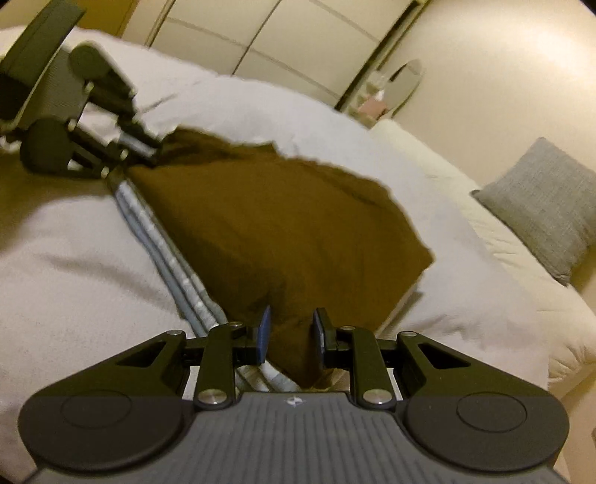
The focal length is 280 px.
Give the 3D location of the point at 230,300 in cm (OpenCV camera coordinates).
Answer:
(-3.6, 2.2, 14.0)

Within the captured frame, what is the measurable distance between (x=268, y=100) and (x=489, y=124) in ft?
3.42

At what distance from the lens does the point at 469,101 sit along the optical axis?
106.6cm

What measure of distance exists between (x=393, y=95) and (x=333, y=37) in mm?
785

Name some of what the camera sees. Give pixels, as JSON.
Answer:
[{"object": "brown garment", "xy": [279, 231]}]

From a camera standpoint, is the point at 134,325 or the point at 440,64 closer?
the point at 134,325

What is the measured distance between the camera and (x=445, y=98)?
1.23 m

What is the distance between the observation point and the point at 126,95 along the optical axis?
176mm

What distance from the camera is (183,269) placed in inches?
6.17

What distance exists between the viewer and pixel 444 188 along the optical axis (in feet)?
2.76

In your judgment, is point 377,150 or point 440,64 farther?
point 440,64

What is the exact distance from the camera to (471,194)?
77.6 centimetres

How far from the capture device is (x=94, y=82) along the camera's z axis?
14.0 centimetres

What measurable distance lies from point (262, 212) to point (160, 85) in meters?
0.61

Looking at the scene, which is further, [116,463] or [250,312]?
[250,312]

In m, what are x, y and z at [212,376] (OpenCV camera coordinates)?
(-0.022, 0.030, 0.064)

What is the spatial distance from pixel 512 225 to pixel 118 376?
0.87 m

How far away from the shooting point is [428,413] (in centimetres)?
4.9
